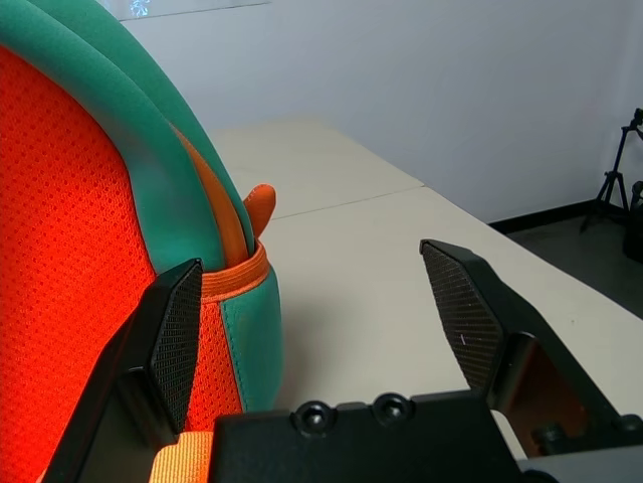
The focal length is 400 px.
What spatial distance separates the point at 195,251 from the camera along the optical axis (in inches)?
6.44

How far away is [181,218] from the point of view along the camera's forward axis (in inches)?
6.19

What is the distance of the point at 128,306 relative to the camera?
0.552 feet

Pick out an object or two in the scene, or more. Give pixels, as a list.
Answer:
- backpack [90, 252]

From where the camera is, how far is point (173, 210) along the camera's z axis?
0.509 feet

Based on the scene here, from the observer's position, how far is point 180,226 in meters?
0.16

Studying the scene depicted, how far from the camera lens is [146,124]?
0.14m

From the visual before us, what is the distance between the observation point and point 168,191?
0.494ft

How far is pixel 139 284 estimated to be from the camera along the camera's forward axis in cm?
16.7
